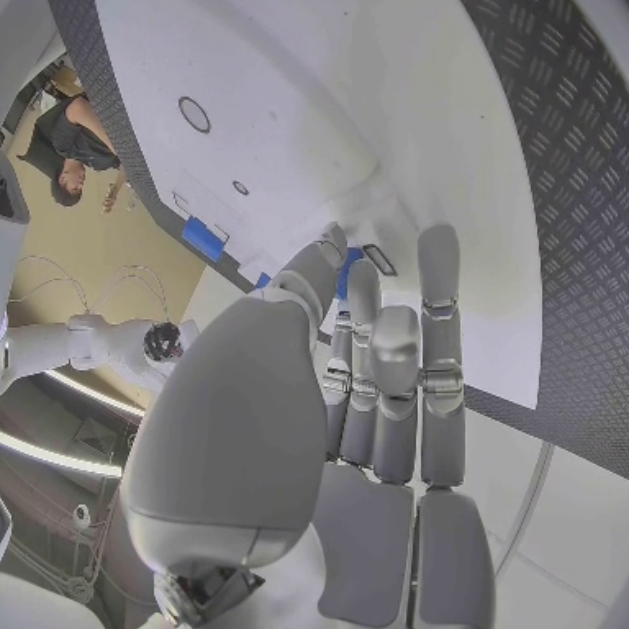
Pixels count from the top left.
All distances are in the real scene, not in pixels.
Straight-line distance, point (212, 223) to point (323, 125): 16.4 centimeters.
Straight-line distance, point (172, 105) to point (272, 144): 7.4 centimeters.
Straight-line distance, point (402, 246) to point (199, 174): 16.6 centimeters.
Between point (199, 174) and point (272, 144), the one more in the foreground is point (272, 144).
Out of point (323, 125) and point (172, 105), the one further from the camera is point (172, 105).
